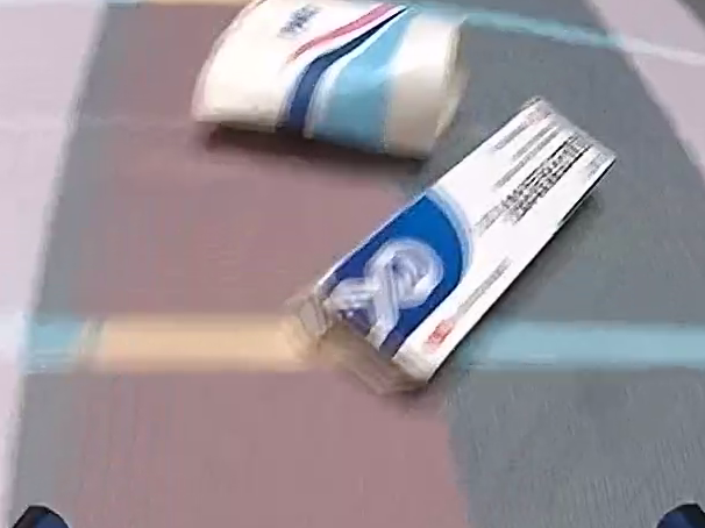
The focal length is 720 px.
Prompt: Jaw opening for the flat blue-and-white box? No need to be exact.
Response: Around 41 mm across.

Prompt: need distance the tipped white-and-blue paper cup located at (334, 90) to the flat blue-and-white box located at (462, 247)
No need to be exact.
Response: About 72 mm, straight-line.

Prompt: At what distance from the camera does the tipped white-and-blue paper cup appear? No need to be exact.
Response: It's about 239 mm away.

